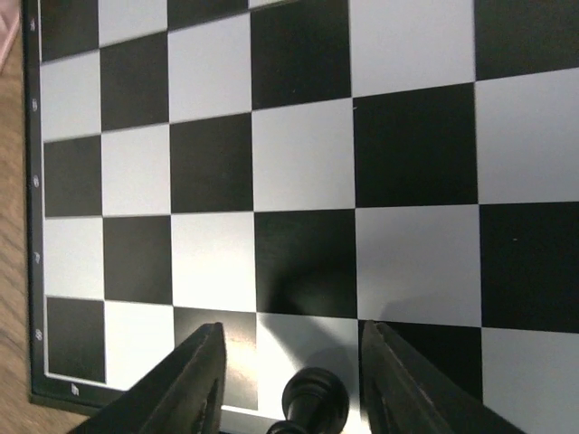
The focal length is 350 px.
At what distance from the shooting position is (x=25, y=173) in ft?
0.48

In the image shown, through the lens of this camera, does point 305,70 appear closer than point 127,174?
Yes

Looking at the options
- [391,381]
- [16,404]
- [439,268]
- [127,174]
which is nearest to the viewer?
[391,381]

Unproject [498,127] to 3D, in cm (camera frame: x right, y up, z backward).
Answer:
(5.3, 2.3, -8.8)

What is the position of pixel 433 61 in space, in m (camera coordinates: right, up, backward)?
(0.039, 0.042, -0.093)

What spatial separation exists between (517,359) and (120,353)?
0.13m

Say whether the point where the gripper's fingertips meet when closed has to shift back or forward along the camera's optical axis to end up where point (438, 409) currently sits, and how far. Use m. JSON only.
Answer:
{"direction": "back", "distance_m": 0.042}

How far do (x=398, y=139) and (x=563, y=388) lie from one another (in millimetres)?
73

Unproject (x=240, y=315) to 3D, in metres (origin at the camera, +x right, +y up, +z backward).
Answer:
(-0.015, -0.031, -0.113)

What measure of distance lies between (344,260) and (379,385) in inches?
1.32

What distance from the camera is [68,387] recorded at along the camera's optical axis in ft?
0.46

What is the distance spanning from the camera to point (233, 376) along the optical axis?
113 mm

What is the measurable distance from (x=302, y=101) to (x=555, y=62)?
2.51 inches

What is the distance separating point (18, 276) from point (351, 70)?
18.2cm

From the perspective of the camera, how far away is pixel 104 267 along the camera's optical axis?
13.2cm

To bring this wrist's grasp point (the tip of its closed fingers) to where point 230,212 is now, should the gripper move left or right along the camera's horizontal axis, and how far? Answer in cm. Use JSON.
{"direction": "left", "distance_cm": 2.0}

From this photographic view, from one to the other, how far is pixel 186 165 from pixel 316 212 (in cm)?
4.8

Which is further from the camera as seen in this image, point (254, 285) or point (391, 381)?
point (254, 285)

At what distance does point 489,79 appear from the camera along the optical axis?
0.09 m

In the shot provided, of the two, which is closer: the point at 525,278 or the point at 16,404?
the point at 525,278

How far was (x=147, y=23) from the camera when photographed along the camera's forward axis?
125 mm

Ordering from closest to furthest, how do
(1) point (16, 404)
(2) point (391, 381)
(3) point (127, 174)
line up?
(2) point (391, 381) → (3) point (127, 174) → (1) point (16, 404)

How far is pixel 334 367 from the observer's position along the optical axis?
103mm

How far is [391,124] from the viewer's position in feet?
0.32

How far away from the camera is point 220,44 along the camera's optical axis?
0.12 m

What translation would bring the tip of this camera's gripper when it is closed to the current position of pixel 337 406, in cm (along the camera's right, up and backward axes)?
(1.2, -1.8, -0.1)

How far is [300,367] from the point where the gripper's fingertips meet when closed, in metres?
0.02
